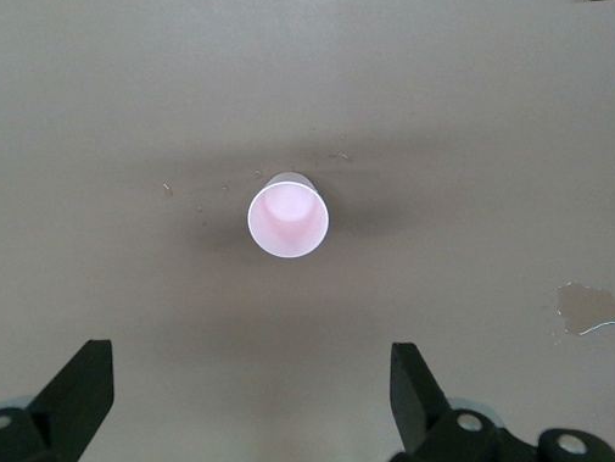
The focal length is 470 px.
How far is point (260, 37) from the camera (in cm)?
49.2
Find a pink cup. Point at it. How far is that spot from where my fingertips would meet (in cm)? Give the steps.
Where the fingertips would meet: pixel (254, 353), depth ~ 16.4 cm
Pink cup: pixel (289, 220), depth ~ 53.3 cm
Ahead = object depth - fingertip depth = 53.3 - 16.4 = 36.9 cm
Right of the fingertips ~ 1.6 cm
Down from the fingertips ~ -1.1 cm
Straight-line distance = sqrt(ahead**2 + right**2 + down**2) = sqrt(36.9**2 + 1.6**2 + (-1.1)**2) = 37.0 cm
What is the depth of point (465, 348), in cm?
57.9
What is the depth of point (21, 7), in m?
0.488
